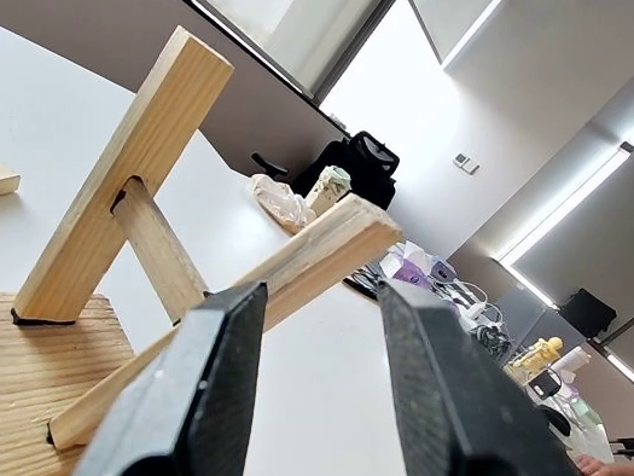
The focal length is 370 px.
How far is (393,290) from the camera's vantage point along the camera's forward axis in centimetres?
9.0

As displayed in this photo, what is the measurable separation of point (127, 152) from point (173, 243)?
0.066 metres

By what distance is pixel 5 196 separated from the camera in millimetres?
348

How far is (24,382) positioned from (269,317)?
161mm

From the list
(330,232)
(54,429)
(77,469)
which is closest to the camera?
(77,469)

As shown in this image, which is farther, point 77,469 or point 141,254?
point 141,254

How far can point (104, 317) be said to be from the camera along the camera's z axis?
28.0cm

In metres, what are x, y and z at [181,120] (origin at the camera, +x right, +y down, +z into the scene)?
(-0.084, -0.073, 0.242)

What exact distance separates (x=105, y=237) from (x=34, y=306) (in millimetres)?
60

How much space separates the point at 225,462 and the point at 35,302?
22.8 cm

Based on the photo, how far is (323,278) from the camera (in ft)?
0.492

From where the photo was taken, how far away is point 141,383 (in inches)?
2.53

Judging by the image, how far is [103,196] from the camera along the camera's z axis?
232 mm

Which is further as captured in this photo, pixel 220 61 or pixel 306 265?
pixel 220 61

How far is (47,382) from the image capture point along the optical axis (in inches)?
8.51

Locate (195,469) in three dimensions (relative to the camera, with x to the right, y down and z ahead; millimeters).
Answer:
(-19, 37, 57)

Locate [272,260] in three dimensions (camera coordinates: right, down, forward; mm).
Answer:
(-19, 10, 155)

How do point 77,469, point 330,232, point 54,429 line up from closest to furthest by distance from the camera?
point 77,469
point 330,232
point 54,429

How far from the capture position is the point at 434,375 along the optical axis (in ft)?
0.201

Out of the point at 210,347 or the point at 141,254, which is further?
the point at 141,254

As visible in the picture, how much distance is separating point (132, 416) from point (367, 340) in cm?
56.7

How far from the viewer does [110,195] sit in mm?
234

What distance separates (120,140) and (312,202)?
2.337 feet
